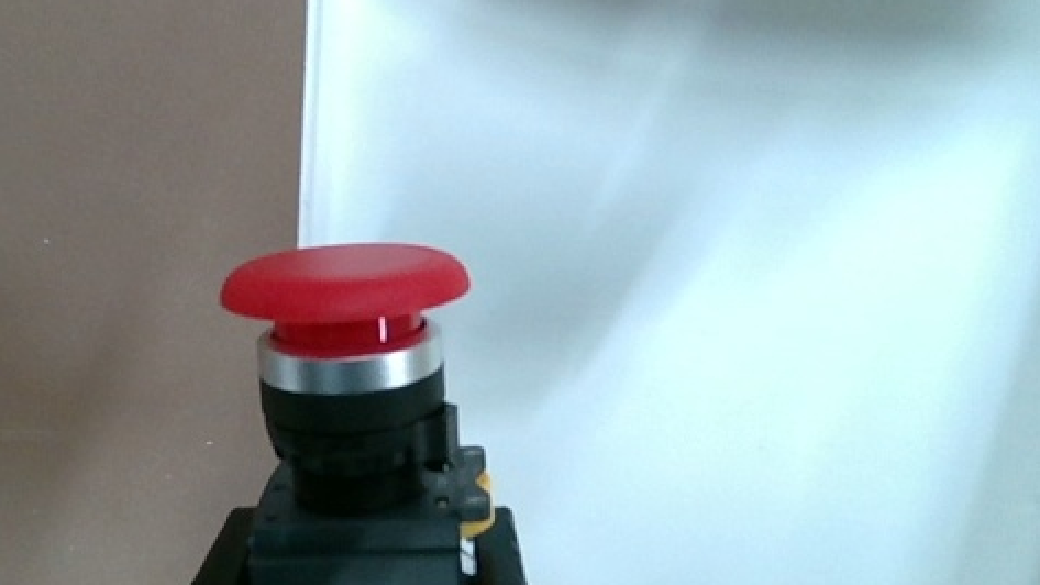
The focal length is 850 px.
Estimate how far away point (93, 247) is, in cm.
34.2
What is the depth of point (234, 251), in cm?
34.5
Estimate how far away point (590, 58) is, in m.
0.170
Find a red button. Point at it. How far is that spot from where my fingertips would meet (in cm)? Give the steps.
Where the fingertips would meet: at (369, 550), depth ≈ 16.4 cm
Red button: at (339, 302), depth ≈ 12.9 cm
Forward = object depth − fingertip depth = 12.9 − 16.4 = -3.5 cm
Right of the fingertips ≈ -0.2 cm
Down from the fingertips ≈ -5.0 cm
Straight-line distance = √(forward² + right² + down²) = √((-3.5)² + (-0.2)² + (-5.0)²) = 6.1 cm
